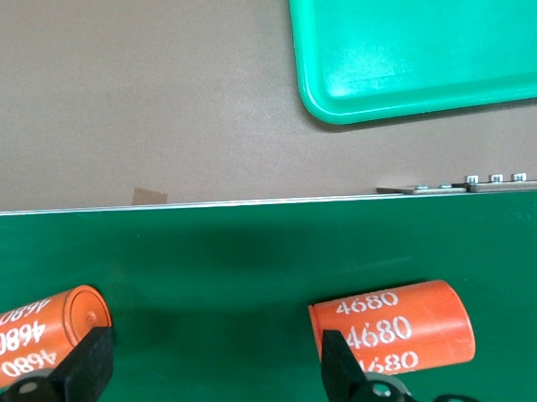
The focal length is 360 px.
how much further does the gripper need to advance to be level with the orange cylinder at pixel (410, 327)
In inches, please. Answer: Roughly 0.8 inches ahead of the tips.
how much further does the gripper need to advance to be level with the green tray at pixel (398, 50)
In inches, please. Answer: Roughly 5.2 inches ahead of the tips.
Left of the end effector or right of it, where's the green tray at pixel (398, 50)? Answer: From what I can see, right.
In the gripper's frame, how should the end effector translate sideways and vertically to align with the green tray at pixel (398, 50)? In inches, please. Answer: Go 5.2 inches right and 6.6 inches up.
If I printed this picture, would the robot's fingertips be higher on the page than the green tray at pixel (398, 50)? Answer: No.
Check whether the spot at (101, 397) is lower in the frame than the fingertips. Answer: Yes.
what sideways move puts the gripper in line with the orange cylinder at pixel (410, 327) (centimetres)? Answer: Just about 9.9 centimetres right.
